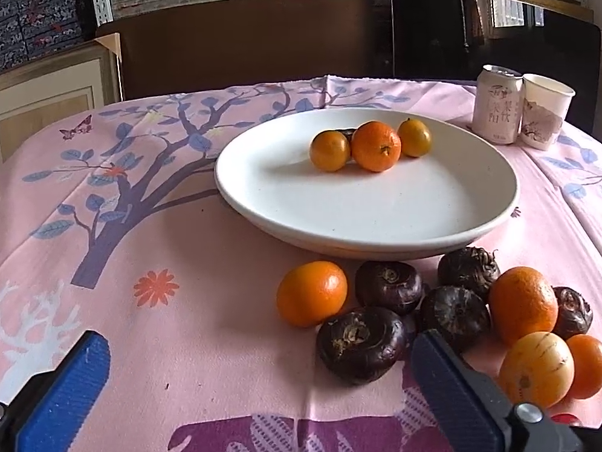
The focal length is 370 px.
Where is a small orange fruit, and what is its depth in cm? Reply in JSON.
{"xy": [313, 291], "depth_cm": 19.0}
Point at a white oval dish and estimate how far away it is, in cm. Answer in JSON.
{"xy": [434, 203], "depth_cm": 28.0}
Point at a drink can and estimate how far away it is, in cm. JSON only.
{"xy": [498, 111], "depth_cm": 35.9}
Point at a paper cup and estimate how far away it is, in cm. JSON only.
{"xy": [548, 97], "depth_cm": 31.8}
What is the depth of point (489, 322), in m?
0.17
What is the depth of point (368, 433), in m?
0.15
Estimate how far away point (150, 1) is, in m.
1.00
